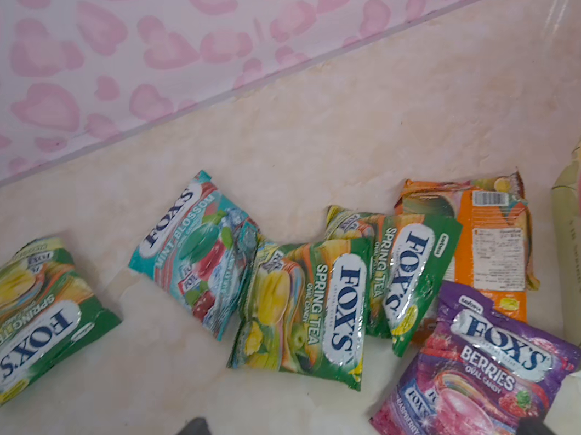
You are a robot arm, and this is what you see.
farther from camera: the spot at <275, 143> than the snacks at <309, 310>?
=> yes
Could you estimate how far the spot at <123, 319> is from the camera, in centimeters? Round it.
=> 46 cm
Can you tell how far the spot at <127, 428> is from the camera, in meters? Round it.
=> 0.39 m
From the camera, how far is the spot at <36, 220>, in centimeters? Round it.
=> 56 cm
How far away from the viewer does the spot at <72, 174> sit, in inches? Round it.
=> 23 in
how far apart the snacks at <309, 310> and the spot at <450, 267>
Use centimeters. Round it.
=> 14 cm
